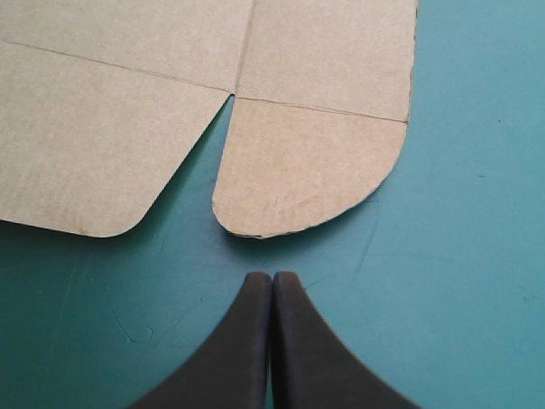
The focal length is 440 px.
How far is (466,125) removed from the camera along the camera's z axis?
0.801ft

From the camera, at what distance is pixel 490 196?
9.12 inches

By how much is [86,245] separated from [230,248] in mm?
68

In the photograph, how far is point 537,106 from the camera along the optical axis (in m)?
0.25

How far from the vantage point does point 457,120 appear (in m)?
0.24

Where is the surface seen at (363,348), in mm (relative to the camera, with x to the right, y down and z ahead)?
(41, 64, 204)

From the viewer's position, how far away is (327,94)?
0.779 ft

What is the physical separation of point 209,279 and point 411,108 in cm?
14.1

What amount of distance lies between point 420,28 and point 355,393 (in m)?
0.25

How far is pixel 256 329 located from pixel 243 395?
0.075 ft

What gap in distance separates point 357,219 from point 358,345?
2.33 inches

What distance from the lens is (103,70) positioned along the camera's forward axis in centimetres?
23.3

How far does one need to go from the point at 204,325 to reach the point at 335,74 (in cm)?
14.6

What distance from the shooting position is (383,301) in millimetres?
212

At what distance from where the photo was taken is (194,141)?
0.22 meters

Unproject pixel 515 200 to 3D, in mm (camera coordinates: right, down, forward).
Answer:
(124, -2, 231)

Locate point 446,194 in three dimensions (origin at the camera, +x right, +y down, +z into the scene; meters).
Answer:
(0.089, -0.005, 0.231)

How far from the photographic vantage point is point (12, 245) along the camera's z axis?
0.21 m
